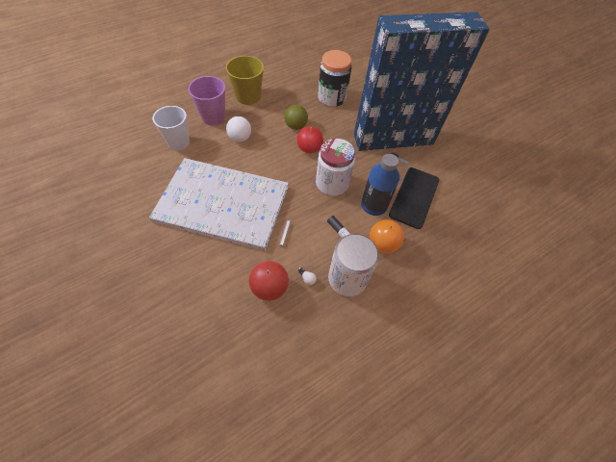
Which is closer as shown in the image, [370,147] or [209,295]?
[209,295]

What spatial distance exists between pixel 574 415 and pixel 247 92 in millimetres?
906

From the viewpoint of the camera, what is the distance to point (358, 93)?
95.4 cm

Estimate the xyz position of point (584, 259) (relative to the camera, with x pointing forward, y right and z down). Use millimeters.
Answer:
(725, 561, 58)

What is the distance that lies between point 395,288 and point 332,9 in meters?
0.968

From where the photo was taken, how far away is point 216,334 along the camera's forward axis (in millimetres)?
614

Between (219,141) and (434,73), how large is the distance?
0.486 metres

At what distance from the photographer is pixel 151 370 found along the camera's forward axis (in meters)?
0.580

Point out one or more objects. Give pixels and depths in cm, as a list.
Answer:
- can [352, 264]: 57.2 cm
- bottle [380, 186]: 67.3 cm
- ball [239, 129]: 80.0 cm
- book [221, 203]: 73.4 cm

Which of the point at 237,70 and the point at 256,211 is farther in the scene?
the point at 237,70

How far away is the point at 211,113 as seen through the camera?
82.9cm

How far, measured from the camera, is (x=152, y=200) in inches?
29.45

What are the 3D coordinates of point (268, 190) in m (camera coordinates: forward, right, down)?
(0.757, -0.085, -0.087)

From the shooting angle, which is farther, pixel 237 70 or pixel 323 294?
pixel 237 70

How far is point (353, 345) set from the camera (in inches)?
24.24

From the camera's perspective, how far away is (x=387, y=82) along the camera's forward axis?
69.0 centimetres

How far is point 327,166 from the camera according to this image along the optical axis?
0.702 metres

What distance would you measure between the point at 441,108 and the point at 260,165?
0.414m
